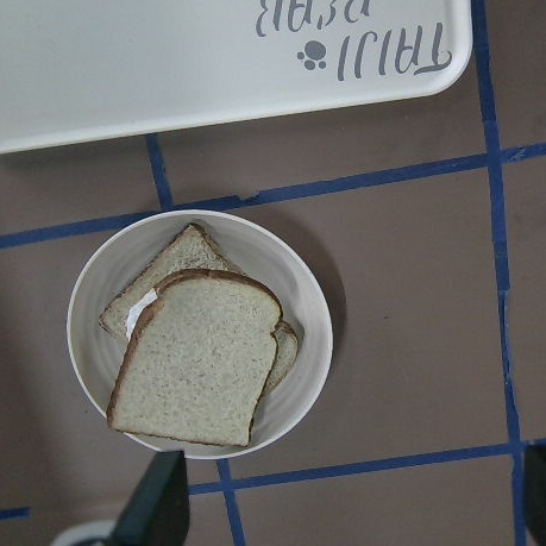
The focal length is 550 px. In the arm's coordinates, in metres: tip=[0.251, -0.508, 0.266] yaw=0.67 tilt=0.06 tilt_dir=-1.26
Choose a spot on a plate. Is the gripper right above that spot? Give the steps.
Plate: at (256, 249)
Going straight down, the gripper lands at: (334, 275)
Error right in the picture: about -0.058 m
Error up in the picture: about 0.023 m
Picture right, in the arm's axes = (cos(yaw), sin(yaw)) = (cos(0.67), sin(0.67)) = (0.784, 0.621)
Picture up, in the arm's axes = (-sin(yaw), cos(yaw)) = (-0.621, 0.784)
Move = error right * picture right + error up * picture up = -0.058 * (0.784, 0.621) + 0.023 * (-0.621, 0.784) = (-0.060, -0.018) m
New position = tip + move = (0.251, -0.508) + (-0.060, -0.018) = (0.191, -0.526) m
Length of the move = sqrt((-0.060)^2 + (-0.018)^2) = 0.063 m
Lined up (within 0.02 m)? 0.063 >= 0.02, so no
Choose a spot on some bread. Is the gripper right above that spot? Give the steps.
Bread: at (201, 352)
Going straight down, the gripper lands at: (334, 275)
Error right in the picture: about -0.097 m
Error up in the picture: about -0.048 m
Picture right, in the arm's axes = (cos(yaw), sin(yaw)) = (cos(0.67), sin(0.67)) = (0.784, 0.621)
Picture up, in the arm's axes = (-sin(yaw), cos(yaw)) = (-0.621, 0.784)
Move = error right * picture right + error up * picture up = -0.097 * (0.784, 0.621) + (-0.048) * (-0.621, 0.784) = (-0.046, -0.098) m
New position = tip + move = (0.251, -0.508) + (-0.046, -0.098) = (0.205, -0.606) m
Length of the move = sqrt((-0.046)^2 + (-0.098)^2) = 0.108 m
Lined up (within 0.02 m)? 0.108 >= 0.02, so no
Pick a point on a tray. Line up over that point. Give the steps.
Tray: at (42, 61)
Going straight down, the gripper lands at: (334, 275)
Error right in the picture: about -0.206 m
Error up in the picture: about 0.161 m
Picture right, in the arm's axes = (cos(yaw), sin(yaw)) = (cos(0.67), sin(0.67)) = (0.784, 0.621)
Picture up, in the arm's axes = (-sin(yaw), cos(yaw)) = (-0.621, 0.784)
Move = error right * picture right + error up * picture up = -0.206 * (0.784, 0.621) + 0.161 * (-0.621, 0.784) = (-0.261, -0.002) m
New position = tip + move = (0.251, -0.508) + (-0.261, -0.002) = (-0.010, -0.510) m
Length of the move = sqrt((-0.261)^2 + (-0.002)^2) = 0.261 m
Lined up to begin with (within 0.02 m)? 0.261 >= 0.02, so no
